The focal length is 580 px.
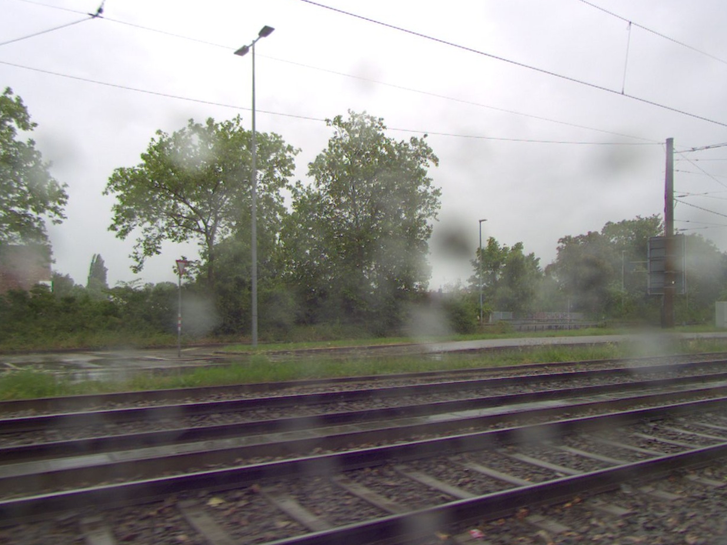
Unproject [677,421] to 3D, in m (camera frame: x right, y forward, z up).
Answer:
(3.88, 7.43, -1.78)

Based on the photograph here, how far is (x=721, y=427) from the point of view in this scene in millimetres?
7210

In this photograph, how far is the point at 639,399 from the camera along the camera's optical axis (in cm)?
876

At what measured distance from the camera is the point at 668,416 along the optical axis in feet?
25.5

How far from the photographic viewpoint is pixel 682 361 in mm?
14316

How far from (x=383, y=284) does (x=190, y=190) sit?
1458 centimetres

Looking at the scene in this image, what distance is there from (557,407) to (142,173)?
23.5m

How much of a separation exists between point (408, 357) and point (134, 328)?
755 inches

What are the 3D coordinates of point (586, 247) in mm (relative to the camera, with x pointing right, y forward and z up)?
(24305, 65792, 2609)

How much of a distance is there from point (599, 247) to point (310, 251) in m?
38.9

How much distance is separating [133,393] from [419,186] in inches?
1329

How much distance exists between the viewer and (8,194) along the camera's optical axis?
23.1 meters

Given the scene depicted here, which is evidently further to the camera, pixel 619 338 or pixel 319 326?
pixel 319 326

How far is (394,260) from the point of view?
121 feet

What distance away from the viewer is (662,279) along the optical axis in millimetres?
36288

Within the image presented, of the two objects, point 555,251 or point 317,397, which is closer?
point 317,397

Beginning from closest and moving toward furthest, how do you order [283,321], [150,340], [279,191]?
1. [150,340]
2. [279,191]
3. [283,321]

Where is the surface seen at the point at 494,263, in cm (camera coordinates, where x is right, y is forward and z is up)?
(1183, 5371, 74)

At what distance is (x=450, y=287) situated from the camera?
4588 centimetres

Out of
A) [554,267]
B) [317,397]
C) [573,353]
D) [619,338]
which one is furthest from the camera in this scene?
[554,267]

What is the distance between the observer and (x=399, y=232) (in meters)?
38.1

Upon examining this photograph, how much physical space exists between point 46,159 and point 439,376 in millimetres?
21046

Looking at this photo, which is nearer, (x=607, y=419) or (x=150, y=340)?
(x=607, y=419)
